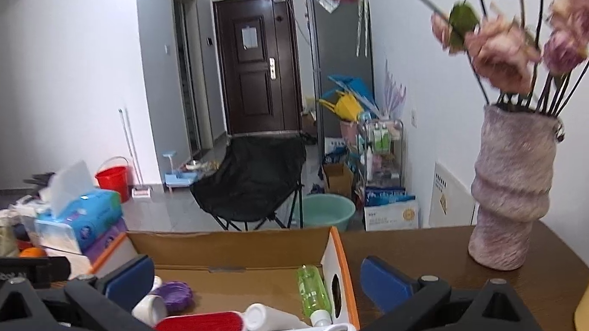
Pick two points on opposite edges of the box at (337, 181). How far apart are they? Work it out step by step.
Real span ≈ 20.0 cm
Edge pixels: (325, 182), (353, 180)
Span in the image = √((353 − 325)² + (182 − 180)²) = 28 px
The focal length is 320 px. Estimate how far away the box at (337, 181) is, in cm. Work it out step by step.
Depth = focal length × real span / span in the image = 320 × 20.0 / 28 = 228.6 cm
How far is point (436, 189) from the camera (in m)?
1.286
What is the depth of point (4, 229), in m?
0.466
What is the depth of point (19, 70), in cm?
266.3
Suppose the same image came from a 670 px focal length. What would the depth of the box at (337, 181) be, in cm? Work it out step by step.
Depth = focal length × real span / span in the image = 670 × 20.0 / 28 = 478.6 cm
